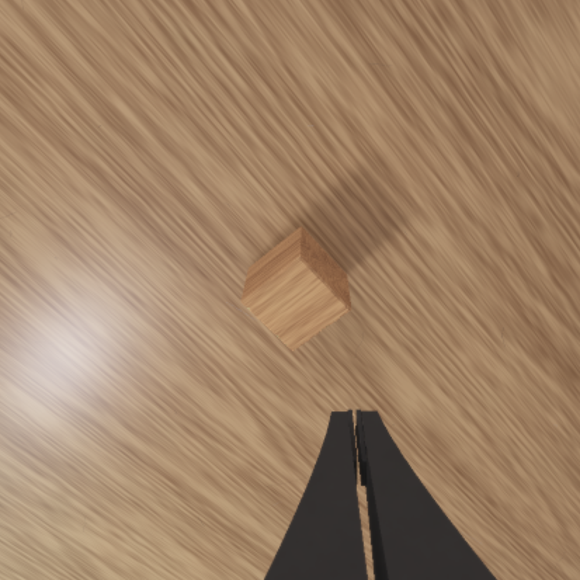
> Compute the depth of the block at pixel [297, 290] in camera coordinates. No need to be exact.
Maybe 247 millimeters.
> How far back from the lens is point [183, 155]? No need to be exact.
I'd estimate 255 millimeters.
> distance camera point [340, 333]
No need to be exact.
I'd say 302 millimeters.
> Can you tell how far point [118, 478] is from the camera? No need to be exact.
Looks like 362 millimeters.
> how about point [555, 525], is it farther than 190 millimeters from the camera
True or false?
True.
